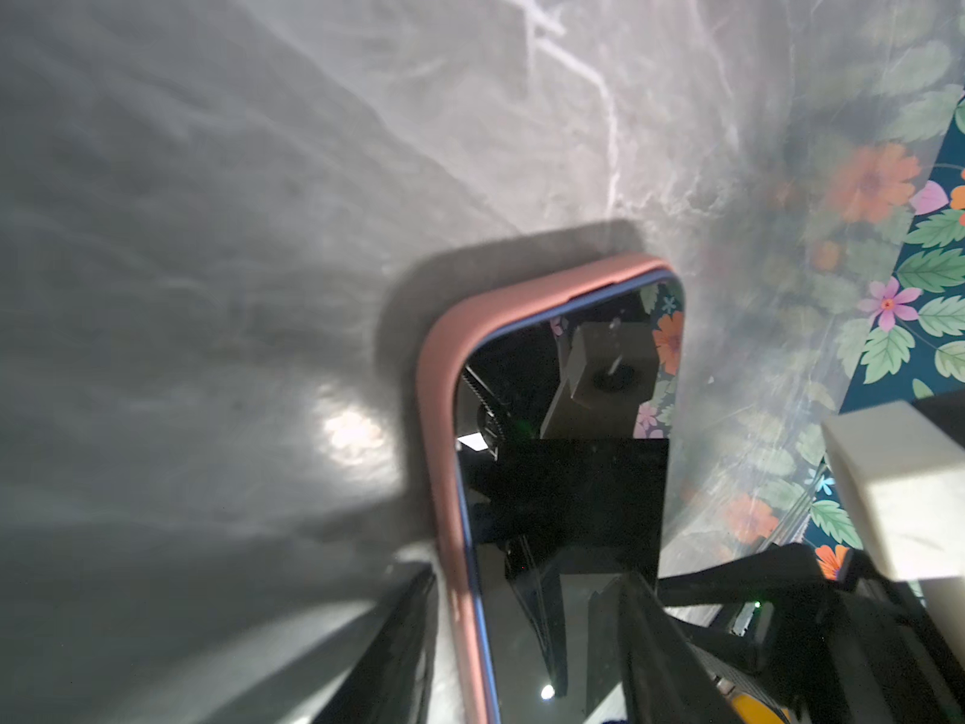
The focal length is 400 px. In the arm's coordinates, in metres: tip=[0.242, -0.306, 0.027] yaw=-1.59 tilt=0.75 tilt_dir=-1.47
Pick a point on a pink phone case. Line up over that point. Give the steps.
Pink phone case: at (439, 401)
Where the gripper would land: (528, 599)
Offset right in the image ≈ -0.015 m
Offset up in the image ≈ 0.051 m
Image right, in the arm's axes = (cos(yaw), sin(yaw)) = (cos(-1.59), sin(-1.59)) = (-0.019, -1.000)
Image up, in the arm's axes = (-sin(yaw), cos(yaw)) = (1.000, -0.019)
Move = offset right * image right + offset up * image up = -0.015 * (-0.019, -1.000) + 0.051 * (1.000, -0.019) = (0.051, 0.014) m
New position = tip + move = (0.242, -0.306) + (0.051, 0.014) = (0.293, -0.292) m
Length of the move = sqrt(0.051^2 + 0.014^2) = 0.053 m
Lined up to begin with (within 0.02 m)? 0.053 >= 0.02, so no
